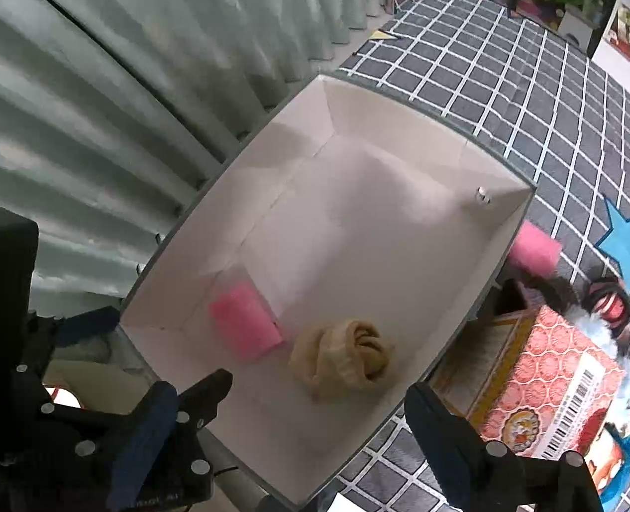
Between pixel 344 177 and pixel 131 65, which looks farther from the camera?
pixel 131 65

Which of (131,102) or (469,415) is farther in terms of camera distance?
(131,102)

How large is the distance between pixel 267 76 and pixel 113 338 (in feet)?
3.52

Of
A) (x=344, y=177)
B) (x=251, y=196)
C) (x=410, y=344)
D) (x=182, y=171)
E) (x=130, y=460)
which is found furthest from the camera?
(x=182, y=171)

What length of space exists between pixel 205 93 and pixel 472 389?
917 millimetres

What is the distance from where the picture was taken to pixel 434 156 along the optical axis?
245 mm

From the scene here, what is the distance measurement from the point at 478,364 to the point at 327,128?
26.1cm

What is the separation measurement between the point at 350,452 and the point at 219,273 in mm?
211

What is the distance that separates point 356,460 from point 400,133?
29.4 centimetres

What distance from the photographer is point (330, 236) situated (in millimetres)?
290

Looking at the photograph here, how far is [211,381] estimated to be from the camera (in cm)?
13.5

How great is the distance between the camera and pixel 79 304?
734 millimetres

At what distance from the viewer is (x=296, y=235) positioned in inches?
11.69

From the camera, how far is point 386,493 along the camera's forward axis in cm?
21.4

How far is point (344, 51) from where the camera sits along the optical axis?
3.454 ft

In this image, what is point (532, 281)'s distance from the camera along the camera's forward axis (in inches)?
9.08

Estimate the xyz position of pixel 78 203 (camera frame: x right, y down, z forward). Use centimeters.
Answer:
(-58.7, -15.7, 60.2)

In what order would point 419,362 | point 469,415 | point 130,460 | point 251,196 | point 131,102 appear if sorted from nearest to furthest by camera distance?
point 130,460 < point 469,415 < point 419,362 < point 251,196 < point 131,102

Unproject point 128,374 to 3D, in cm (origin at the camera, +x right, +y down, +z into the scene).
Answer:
(-57.8, 35.5, 77.2)

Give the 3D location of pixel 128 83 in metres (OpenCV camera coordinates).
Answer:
(-0.393, -0.400, 0.507)

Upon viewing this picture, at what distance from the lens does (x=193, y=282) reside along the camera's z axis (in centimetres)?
27.2

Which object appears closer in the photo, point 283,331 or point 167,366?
point 167,366

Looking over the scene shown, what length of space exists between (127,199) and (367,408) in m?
0.79
